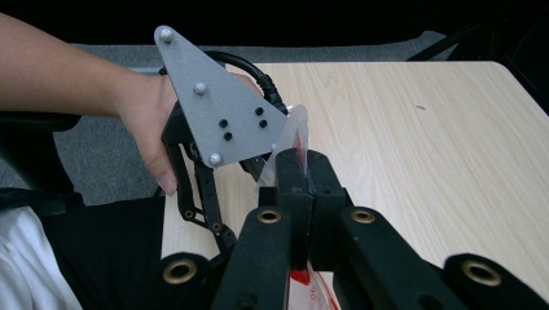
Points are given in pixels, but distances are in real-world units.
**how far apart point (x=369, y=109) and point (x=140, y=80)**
32.7 centimeters.

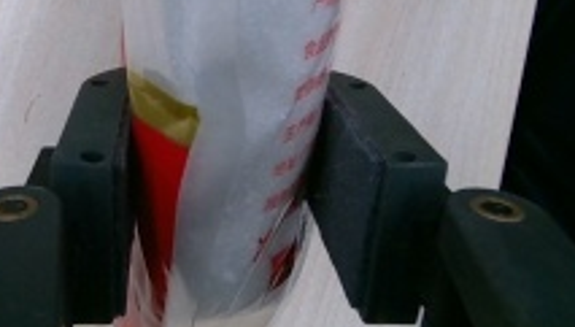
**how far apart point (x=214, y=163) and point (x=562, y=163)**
28.5 centimeters.

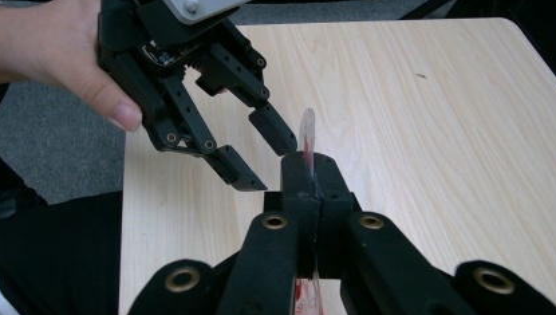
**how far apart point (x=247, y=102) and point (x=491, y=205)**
29.7 centimeters.

